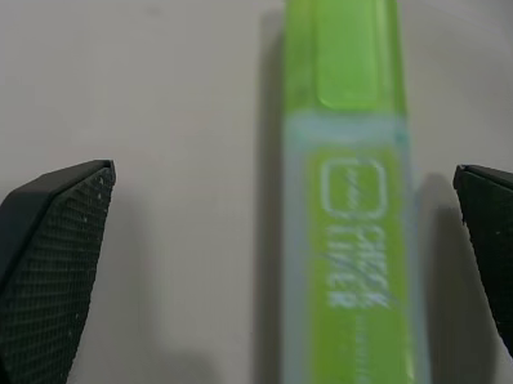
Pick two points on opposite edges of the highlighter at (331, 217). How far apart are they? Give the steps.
True size: about 2.1 cm
Edge pixels: (282, 217), (414, 217)
Apparent size = 414 - 282 = 132 px
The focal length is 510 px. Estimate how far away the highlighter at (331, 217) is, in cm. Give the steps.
Distance from the camera = focal length * true size / apparent size = 510 * 2.1 / 132 = 8.1 cm
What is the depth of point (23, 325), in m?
0.063
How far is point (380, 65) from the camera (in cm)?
9.2
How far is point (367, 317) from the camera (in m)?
0.075
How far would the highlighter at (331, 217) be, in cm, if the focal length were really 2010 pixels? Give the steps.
Distance from the camera = focal length * true size / apparent size = 2010 * 2.1 / 132 = 32.0 cm
